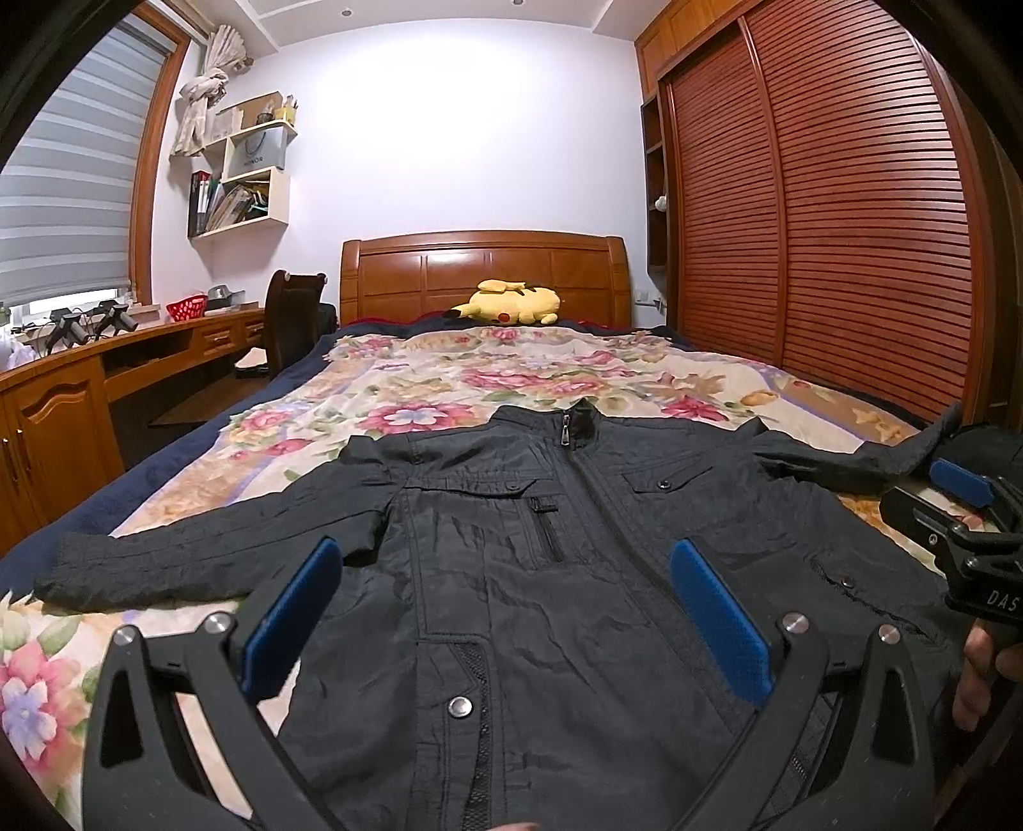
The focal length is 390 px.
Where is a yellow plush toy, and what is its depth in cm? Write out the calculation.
Position in the image: (511, 303)
Opposite edges: (469, 299), (559, 308)
Size in pixels = sqrt((559 - 469)**2 + (308 - 299)**2) = 90 px
True size ~ 40.2 cm
Distance = focal length * true size / size in pixels = 390 * 40.2 / 90 = 174.2 cm
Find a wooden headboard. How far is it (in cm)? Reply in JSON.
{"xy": [485, 269], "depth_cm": 182.5}
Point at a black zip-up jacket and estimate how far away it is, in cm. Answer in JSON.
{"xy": [530, 549], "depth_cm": 33.1}
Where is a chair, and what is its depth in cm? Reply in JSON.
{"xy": [291, 319], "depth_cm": 121.1}
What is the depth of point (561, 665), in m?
0.199
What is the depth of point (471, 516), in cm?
37.8
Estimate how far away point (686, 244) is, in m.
1.506
